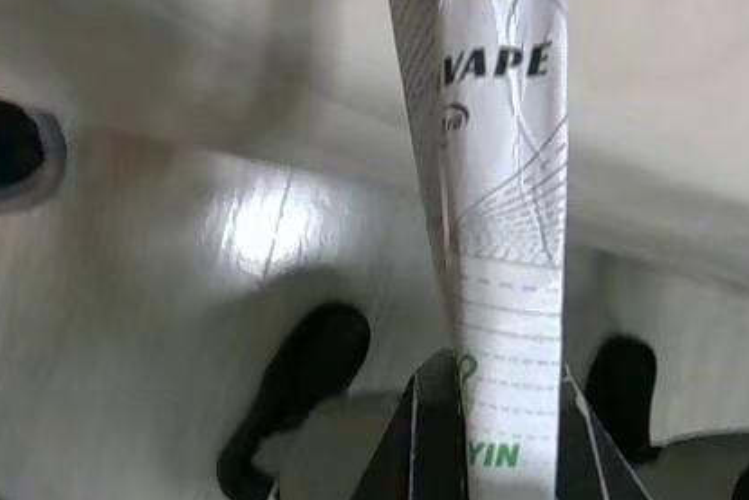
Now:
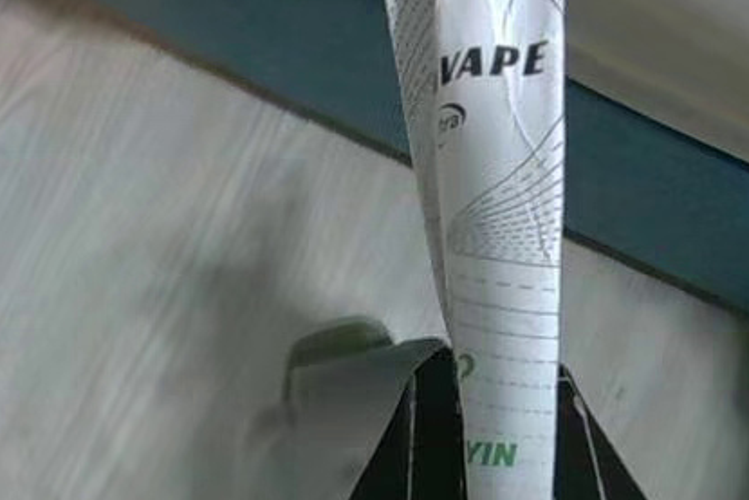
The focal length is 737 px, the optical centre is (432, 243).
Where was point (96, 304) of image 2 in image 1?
out of view
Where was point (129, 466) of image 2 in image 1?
[7, 386]
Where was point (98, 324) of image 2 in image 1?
out of view
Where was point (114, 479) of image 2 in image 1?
out of view
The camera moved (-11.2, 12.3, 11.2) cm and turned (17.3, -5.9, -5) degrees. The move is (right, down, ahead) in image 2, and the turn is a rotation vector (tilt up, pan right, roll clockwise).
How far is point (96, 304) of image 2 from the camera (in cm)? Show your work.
Match in image 1: out of view, so can't triangulate
Estimated depth ≈ 45.5 cm
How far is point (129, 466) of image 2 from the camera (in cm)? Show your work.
Match in image 1: (7, 386)
Lens distortion: small
Without the rotation = (7, 386) rotated by (-17.3, 5.9, 5) degrees = (45, 585)
Disparity in y = 585 - 466 = 119 px
Pixels from centre = 585 - 243 = 342 px
Depth = (focal length * move down - pixels from centre * move ahead) / disparity = (737 * 12.3 - 342 * 11.2) / 119 = (9065.1 - 3830.4) / 119 = 5234.7 / 119 = 44.0 cm
